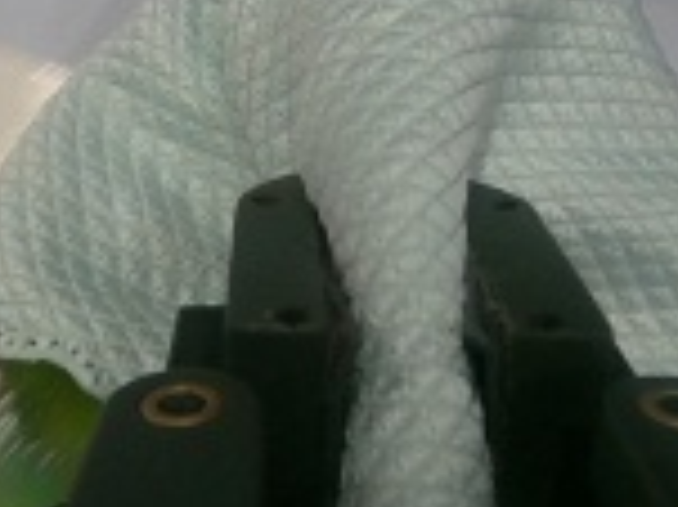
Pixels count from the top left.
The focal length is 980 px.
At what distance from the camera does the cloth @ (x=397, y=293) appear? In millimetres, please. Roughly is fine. About 87 millimeters
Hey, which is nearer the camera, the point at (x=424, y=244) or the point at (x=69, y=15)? The point at (x=424, y=244)
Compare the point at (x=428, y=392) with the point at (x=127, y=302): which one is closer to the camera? The point at (x=428, y=392)
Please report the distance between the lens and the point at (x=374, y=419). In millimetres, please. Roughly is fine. About 82 millimeters
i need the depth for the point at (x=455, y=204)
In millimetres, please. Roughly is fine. About 93 millimeters
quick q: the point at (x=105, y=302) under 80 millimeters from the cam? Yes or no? No
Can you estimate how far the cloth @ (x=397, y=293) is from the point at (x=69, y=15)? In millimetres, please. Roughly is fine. About 78 millimeters
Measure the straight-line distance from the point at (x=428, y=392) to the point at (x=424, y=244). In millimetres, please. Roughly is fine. About 14 millimeters
